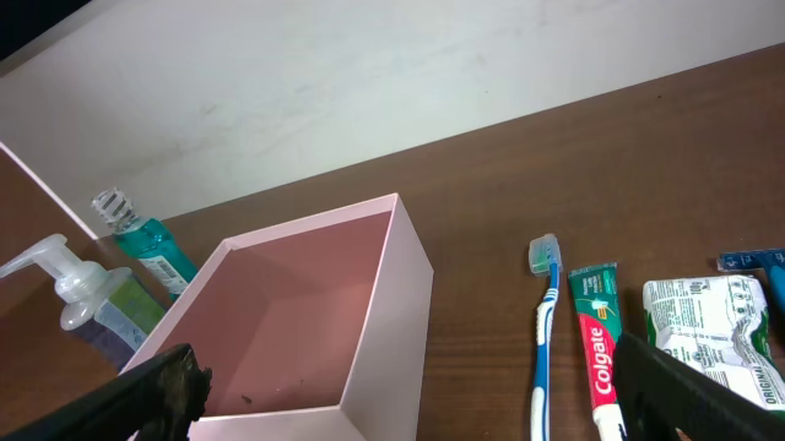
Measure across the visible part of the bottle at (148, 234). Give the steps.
Real size ≈ 4.9 cm
Edges: (129, 254), (160, 223)
Size in the image = √((160 - 129)² + (254 - 223)²) = 44 px
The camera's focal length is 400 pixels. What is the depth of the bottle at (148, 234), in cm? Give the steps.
Depth = focal length × real size / size in the image = 400 × 4.9 / 44 = 44.5 cm
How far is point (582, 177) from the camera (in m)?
0.411
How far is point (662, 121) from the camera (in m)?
0.435
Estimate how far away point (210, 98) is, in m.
0.672
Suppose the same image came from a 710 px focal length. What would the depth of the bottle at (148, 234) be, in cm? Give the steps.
Depth = focal length × real size / size in the image = 710 × 4.9 / 44 = 79.1 cm
